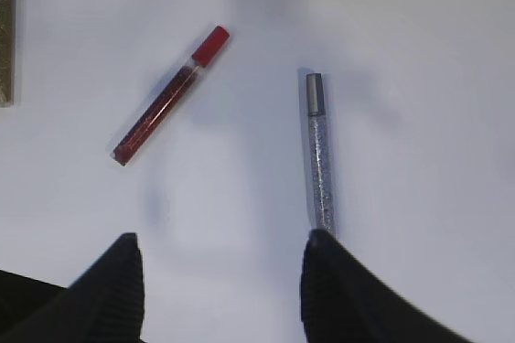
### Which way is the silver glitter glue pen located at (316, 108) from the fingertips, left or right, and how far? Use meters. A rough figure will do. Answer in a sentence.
Lining my fingers up with the silver glitter glue pen located at (316, 108) takes a sideways move of 0.08 m to the right.

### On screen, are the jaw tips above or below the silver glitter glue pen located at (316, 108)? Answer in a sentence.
The jaw tips appear below the silver glitter glue pen located at (316, 108) in the image.

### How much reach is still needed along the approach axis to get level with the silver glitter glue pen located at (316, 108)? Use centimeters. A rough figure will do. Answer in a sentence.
Along the tool axis, the silver glitter glue pen located at (316, 108) sits beyond the tool tip by 22 cm.

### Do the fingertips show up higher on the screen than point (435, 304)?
Yes.

